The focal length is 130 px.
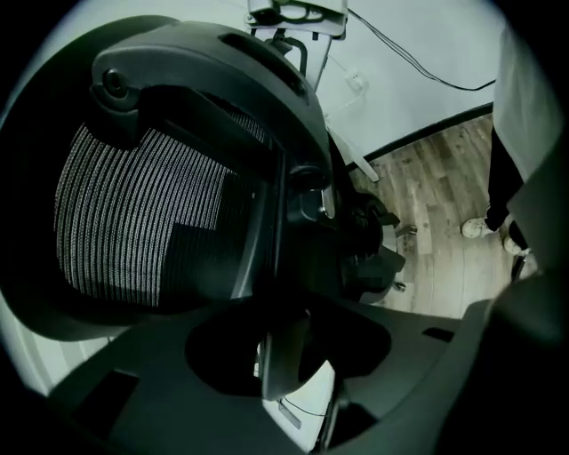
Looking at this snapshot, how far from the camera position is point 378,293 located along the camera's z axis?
0.391 m
